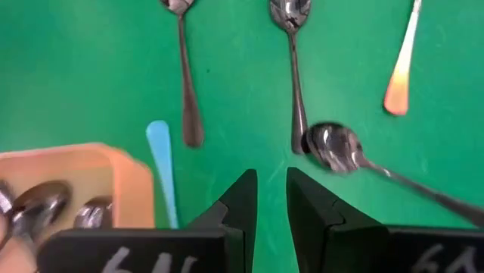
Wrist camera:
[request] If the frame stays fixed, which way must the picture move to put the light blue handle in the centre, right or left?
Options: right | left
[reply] right
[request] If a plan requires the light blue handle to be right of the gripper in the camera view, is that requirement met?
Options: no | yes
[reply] no
